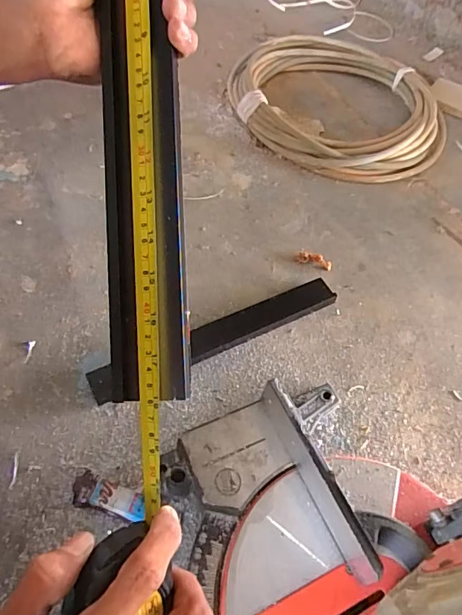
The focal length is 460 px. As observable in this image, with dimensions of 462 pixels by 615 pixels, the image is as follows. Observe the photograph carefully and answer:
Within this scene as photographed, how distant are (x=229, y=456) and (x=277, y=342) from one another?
0.695 ft

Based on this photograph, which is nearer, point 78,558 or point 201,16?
point 78,558

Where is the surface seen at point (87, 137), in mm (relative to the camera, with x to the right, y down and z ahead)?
(-272, -323, 867)

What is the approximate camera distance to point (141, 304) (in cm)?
28.5

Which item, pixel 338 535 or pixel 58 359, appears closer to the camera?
pixel 338 535

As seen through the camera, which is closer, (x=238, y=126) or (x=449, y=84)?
(x=238, y=126)

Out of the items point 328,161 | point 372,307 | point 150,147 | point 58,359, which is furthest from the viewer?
point 328,161

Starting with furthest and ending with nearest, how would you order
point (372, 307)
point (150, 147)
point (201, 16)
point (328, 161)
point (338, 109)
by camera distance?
point (201, 16), point (338, 109), point (328, 161), point (372, 307), point (150, 147)

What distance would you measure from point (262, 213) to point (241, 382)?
0.33 metres

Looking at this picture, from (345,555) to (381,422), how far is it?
0.665 feet

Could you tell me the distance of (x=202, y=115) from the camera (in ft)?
3.13

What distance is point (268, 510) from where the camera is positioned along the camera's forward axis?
468 millimetres

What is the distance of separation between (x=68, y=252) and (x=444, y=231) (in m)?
0.64

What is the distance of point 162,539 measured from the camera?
0.24 m

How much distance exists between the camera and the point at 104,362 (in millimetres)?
625

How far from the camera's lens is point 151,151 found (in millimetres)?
287

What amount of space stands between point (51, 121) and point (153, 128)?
0.72 m

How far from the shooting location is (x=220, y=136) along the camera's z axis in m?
0.92

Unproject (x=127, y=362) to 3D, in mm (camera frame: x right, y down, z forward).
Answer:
(-65, 35, 286)

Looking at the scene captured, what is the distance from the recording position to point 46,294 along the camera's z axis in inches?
26.74

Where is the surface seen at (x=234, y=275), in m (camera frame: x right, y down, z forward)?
(0.005, -0.052, 0.729)

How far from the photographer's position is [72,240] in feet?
2.42

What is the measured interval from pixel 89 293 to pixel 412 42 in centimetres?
105.7
